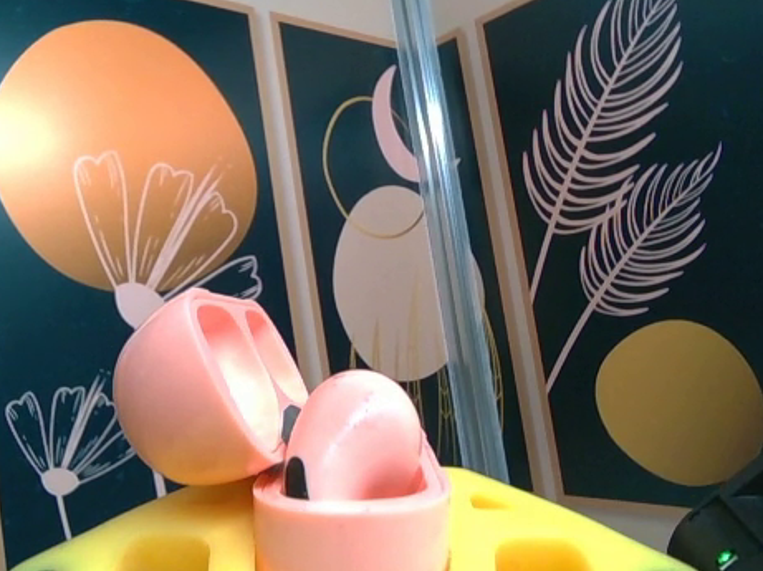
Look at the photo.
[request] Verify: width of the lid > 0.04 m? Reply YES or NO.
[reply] NO
